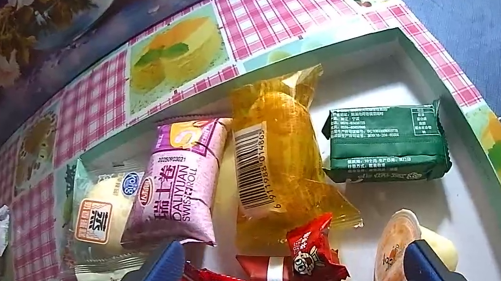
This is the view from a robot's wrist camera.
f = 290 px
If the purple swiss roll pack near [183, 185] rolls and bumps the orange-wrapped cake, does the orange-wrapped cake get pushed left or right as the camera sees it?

Right.

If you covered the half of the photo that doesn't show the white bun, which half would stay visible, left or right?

Left.

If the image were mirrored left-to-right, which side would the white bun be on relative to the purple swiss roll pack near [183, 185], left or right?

Right.

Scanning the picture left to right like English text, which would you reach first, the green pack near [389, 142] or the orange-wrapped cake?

The orange-wrapped cake.

